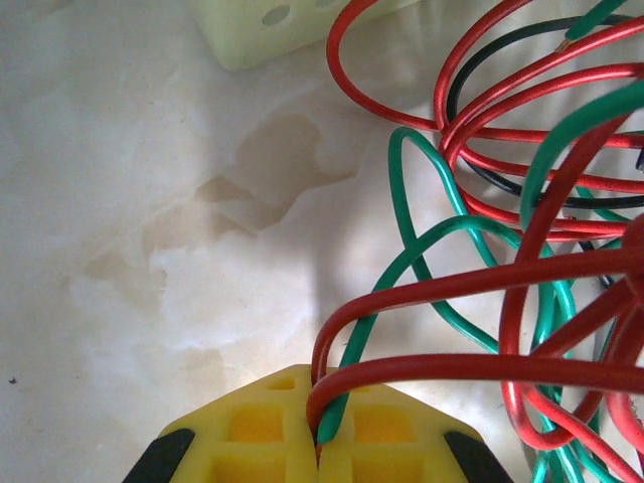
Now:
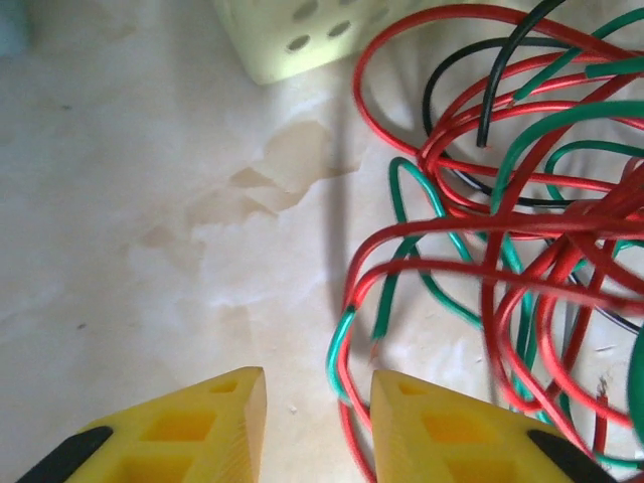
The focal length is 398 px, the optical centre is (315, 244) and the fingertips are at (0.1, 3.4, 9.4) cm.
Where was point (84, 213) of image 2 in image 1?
[13, 239]
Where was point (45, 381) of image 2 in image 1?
out of view
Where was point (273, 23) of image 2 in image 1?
out of view
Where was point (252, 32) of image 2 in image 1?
[217, 4]
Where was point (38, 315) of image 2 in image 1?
out of view
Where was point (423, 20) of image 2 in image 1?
out of view
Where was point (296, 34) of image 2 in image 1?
[272, 5]
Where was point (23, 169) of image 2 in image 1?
out of view
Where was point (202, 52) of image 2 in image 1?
[158, 29]
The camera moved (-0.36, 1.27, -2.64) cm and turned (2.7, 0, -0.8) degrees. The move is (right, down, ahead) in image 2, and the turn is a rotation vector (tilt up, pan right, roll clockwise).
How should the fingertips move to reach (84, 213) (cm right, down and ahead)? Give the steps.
Match in image 1: (13, 239)
Lens distortion: small
Corrected for the turn = (13, 239) rotated by (-2.7, 0, 0.8) degrees = (13, 254)
Disparity in x = 13 - 84 = -71 px
Pixels from centre = 13 - 315 = -302 px
Depth = (focal length * move right - pixels from centre * move ahead) / disparity = (398 * (-0.36) - (-302) * (-2.64)) / (-71) = (-143.28 - 797.28) / (-71) = -940.56 / (-71) = 13.2 cm
Right of the camera = (x - centre x) * depth / focal length = (84 - 315) * 13.2 / 398 = -7.7 cm
Down from the camera = (y - centre y) * depth / focal length = (213 - 244) * 13.2 / 398 = -1.0 cm
From the fingertips = (right, down, depth) - fingertips = (-7.7, -1.0, 13.2) - (0.1, 3.4, 9.4) = (-7.8, -4.4, 3.8) cm
If I closed now, would that point be between the fingertips? no
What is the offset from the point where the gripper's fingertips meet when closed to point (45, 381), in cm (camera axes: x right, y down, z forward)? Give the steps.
Match in image 1: out of view, so can't triangulate
Estimated depth ~ 12.2 cm
Right of the camera ~ -8.4 cm
Down from the camera ~ 4.3 cm
From the fingertips = (right, down, depth) - fingertips = (-8.4, 4.3, 12.2) - (0.1, 3.4, 9.4) = (-8.5, 0.9, 2.8) cm
If I closed now, would that point be between the fingertips? no
